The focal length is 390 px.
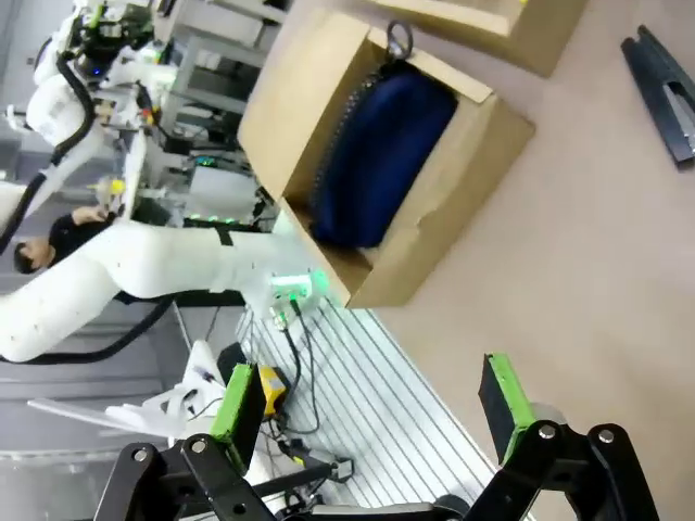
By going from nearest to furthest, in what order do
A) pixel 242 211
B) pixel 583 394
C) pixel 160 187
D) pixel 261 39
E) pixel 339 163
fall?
pixel 583 394 < pixel 339 163 < pixel 160 187 < pixel 242 211 < pixel 261 39

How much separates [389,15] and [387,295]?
382 millimetres

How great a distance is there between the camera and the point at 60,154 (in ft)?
1.87

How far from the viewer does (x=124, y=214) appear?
2211 mm

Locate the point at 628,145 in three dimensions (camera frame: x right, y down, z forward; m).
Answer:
(0.233, -0.102, 0.258)

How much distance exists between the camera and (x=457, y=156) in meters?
0.30

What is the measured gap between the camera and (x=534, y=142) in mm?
325

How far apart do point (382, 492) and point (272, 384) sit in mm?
334

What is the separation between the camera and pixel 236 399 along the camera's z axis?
11.7 centimetres

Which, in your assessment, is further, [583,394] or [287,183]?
[287,183]

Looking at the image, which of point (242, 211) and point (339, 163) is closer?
point (339, 163)

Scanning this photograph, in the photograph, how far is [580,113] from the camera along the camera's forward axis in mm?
289

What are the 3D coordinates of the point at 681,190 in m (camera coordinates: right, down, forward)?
(0.261, -0.062, 0.224)

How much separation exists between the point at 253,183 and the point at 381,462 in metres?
2.17

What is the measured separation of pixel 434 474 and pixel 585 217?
0.46 m

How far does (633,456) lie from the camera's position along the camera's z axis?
73 mm

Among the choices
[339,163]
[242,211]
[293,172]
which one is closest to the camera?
[339,163]

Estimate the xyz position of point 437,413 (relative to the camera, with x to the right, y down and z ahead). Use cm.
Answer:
(13.7, 21.9, 56.7)

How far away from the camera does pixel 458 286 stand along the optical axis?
38.8 centimetres

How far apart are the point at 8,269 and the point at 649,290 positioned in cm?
480.8

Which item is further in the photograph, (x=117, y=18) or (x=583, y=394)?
(x=117, y=18)

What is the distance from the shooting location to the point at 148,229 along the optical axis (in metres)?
0.59

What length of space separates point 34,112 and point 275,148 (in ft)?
1.74
